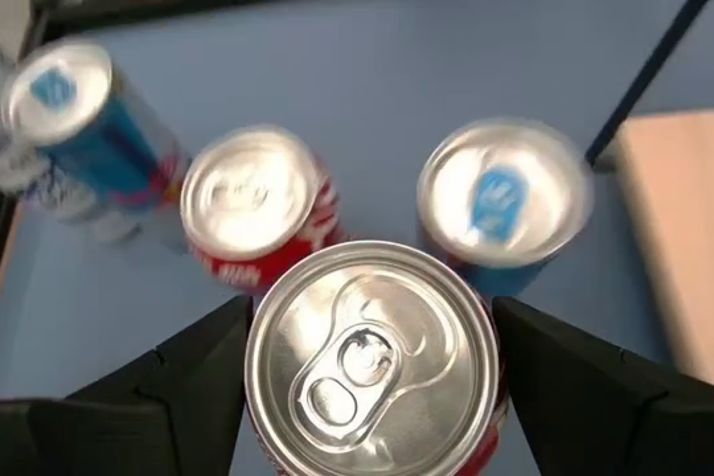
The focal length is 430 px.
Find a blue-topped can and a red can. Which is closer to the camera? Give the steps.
Blue-topped can: at (505, 184), depth ≈ 13.9 cm
Red can: at (258, 193), depth ≈ 16.2 cm
Compare the depths: 13.9 < 16.2
Answer: blue-topped can
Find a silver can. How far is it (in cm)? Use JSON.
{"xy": [373, 376], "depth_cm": 8.7}
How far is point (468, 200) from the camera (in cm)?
13.9
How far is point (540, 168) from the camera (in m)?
0.140
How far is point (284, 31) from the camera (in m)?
0.370
